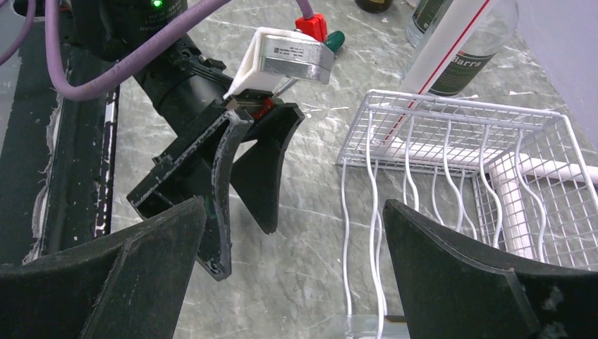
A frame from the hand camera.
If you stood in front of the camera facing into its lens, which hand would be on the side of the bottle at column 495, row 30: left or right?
left
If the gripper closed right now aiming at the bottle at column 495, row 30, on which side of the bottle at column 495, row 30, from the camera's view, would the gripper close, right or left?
left
